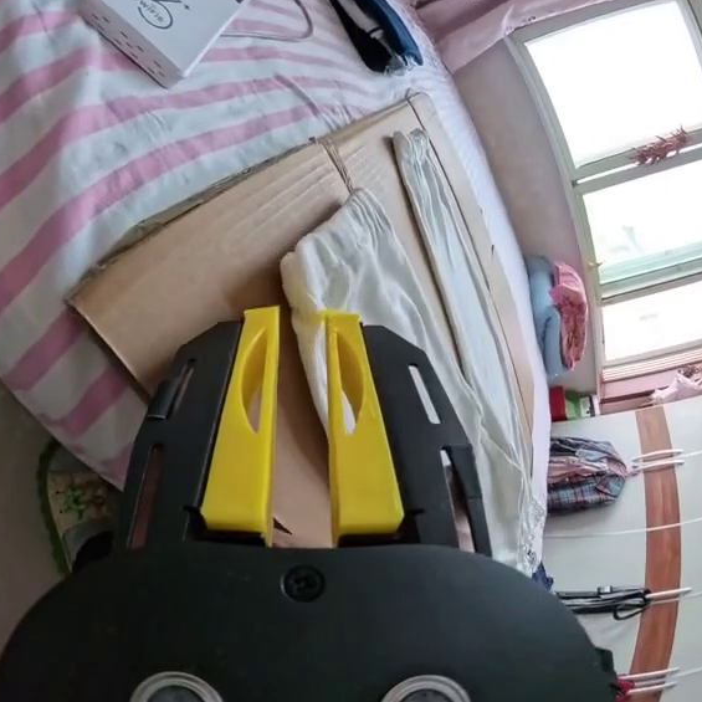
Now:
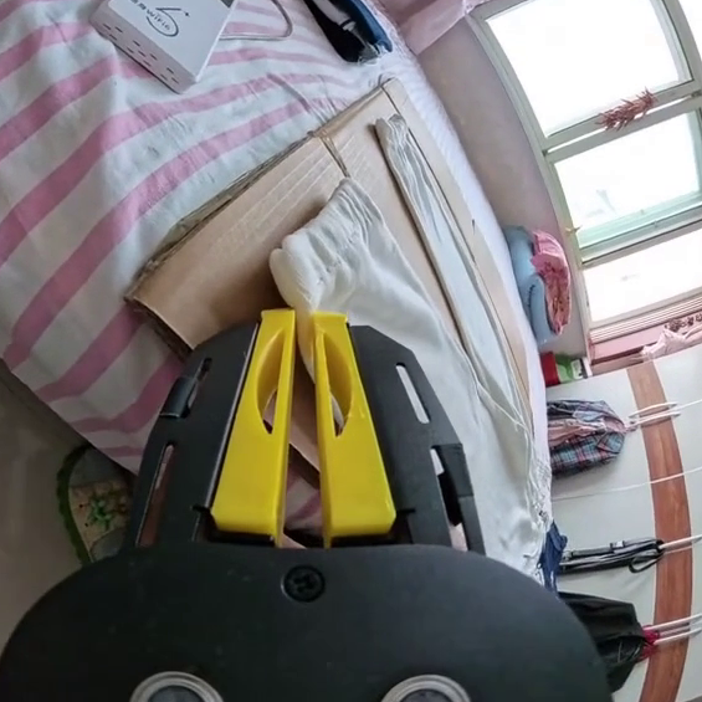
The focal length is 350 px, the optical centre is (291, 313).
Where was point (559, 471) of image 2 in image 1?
[555, 509]
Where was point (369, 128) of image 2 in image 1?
[385, 140]
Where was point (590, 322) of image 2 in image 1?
[604, 360]
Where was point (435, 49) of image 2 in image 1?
[471, 68]
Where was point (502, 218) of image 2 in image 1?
[524, 245]
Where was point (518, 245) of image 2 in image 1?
[538, 275]
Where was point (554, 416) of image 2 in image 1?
[557, 453]
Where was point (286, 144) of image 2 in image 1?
[283, 149]
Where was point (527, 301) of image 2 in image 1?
[541, 332]
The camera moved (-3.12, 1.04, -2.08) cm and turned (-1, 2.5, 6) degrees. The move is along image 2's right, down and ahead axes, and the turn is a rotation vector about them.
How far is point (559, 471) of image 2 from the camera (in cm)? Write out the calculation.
Same point in image 1: (555, 509)
Lens distortion: too large to triangulate
Depth by eye ≈ 197.2 cm
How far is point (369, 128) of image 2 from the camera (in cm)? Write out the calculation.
Same point in image 1: (385, 140)
Lens distortion: too large to triangulate
Depth by eye ≈ 49.6 cm
